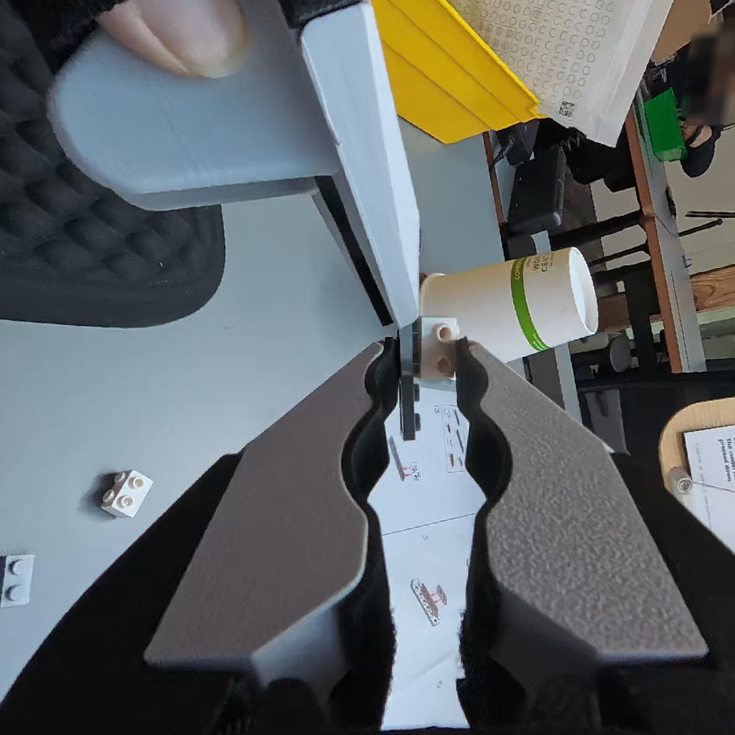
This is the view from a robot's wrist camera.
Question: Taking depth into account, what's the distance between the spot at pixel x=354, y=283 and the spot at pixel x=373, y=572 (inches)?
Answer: 12.3 inches.

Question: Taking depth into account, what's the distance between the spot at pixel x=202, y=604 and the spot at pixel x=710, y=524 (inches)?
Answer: 22.0 inches.

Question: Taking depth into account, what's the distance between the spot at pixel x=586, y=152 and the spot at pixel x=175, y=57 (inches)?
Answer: 78.2 inches.

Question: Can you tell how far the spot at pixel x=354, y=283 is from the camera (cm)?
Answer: 37.6 centimetres.

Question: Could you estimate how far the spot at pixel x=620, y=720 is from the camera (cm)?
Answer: 5.6 centimetres.

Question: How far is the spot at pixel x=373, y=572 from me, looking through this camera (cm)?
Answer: 7.4 centimetres.

